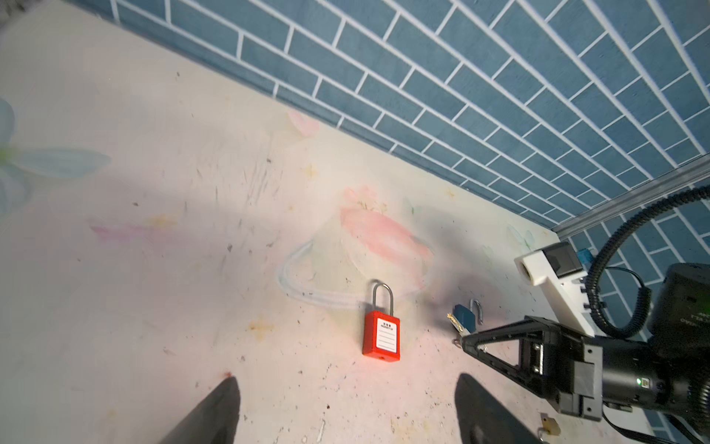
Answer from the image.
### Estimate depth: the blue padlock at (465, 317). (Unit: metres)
0.370

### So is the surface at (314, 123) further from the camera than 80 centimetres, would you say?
no

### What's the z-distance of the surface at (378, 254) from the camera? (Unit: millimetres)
363

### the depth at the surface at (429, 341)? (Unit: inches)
13.3

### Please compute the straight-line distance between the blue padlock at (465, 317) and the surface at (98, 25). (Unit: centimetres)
60.3

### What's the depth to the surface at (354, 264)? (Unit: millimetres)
333

